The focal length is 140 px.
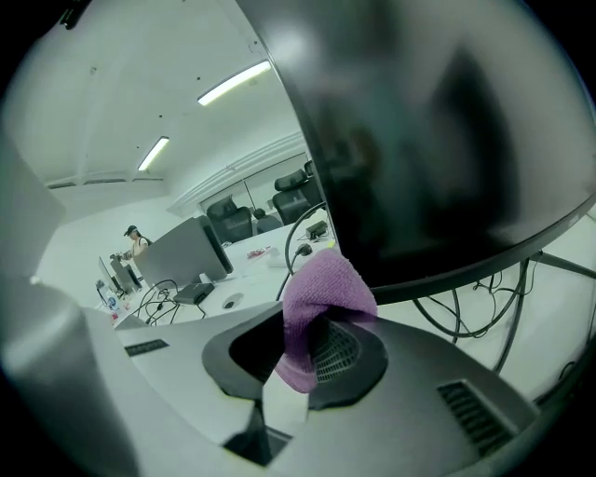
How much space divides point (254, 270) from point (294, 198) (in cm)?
109.4

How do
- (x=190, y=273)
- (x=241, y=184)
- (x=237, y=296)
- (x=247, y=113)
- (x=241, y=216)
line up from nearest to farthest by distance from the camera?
(x=237, y=296) → (x=190, y=273) → (x=241, y=216) → (x=247, y=113) → (x=241, y=184)

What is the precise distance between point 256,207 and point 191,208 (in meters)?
2.32

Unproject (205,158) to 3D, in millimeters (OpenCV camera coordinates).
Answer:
(-2502, -2025, 3102)

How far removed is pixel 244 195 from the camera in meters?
3.76

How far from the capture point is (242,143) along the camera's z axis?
9.541 feet

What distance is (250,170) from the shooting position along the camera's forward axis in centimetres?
337.2

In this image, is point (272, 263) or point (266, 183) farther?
point (266, 183)

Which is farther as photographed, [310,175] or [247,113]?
[247,113]

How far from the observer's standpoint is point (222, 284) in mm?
500

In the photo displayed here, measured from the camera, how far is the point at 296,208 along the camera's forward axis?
149.1 centimetres

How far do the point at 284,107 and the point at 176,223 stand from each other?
4.61m

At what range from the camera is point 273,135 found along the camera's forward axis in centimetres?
279.5

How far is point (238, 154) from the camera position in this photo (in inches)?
118.66

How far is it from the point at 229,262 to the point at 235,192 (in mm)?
3849

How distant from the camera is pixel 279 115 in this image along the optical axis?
2.60 m

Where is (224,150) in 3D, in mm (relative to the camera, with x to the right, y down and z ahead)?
(-1854, -2109, 2994)
